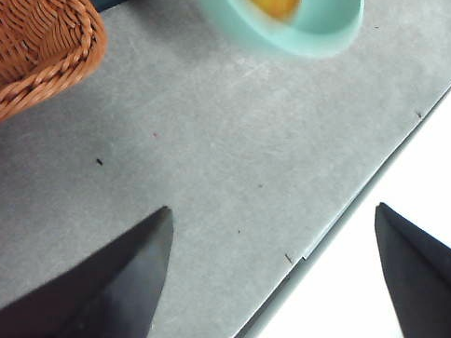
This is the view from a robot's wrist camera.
<question>How far across, left or right, is the woven basket located at x=37, y=33 from the jaws?</question>
<answer>15.7 cm to the left.</answer>
<question>Left of the end effector or right of it, where's the green bowl located at x=325, y=23?</question>
<answer>Right.</answer>
<question>What advance is still needed to bring the fingertips level with the green bowl located at x=325, y=23?</question>
<answer>23.1 cm.</answer>
<question>Report the distance the woven basket located at x=37, y=33 lies ahead of the fingertips along the gripper's heading.</question>
<answer>17.6 cm.</answer>
